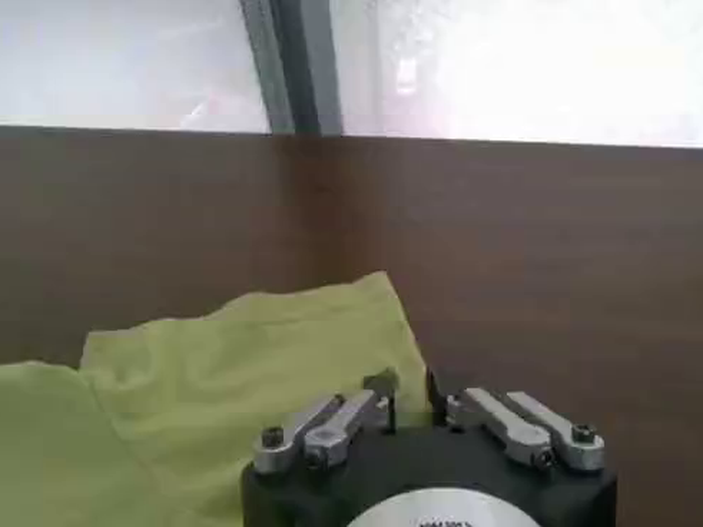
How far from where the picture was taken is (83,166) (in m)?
0.424

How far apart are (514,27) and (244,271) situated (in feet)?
1.276

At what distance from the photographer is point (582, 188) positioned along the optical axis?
12.46 inches

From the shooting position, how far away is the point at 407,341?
22.9 centimetres

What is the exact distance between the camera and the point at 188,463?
0.200m

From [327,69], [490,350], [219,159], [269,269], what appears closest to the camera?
[490,350]

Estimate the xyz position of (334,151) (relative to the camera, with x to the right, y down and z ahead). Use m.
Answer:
(-0.014, -0.093, 0.394)

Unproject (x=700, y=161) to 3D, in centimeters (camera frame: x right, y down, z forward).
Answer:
(26.0, -7.6, 32.5)

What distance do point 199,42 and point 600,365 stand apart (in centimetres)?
54.6

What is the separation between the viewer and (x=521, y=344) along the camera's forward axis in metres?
0.225

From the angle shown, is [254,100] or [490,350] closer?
[490,350]

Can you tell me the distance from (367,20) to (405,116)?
11.5 cm

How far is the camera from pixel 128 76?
0.597m

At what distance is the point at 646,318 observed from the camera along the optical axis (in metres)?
0.226

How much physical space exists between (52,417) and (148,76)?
19.20 inches

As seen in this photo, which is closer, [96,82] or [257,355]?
[257,355]

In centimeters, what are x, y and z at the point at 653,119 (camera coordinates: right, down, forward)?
(33.8, -16.1, 49.4)

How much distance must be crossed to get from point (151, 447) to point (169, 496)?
0.078ft

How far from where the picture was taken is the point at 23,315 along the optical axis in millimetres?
287

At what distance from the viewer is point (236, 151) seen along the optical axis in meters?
0.414

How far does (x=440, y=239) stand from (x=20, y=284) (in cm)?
26.7

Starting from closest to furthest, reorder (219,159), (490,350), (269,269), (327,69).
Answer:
(490,350)
(269,269)
(219,159)
(327,69)
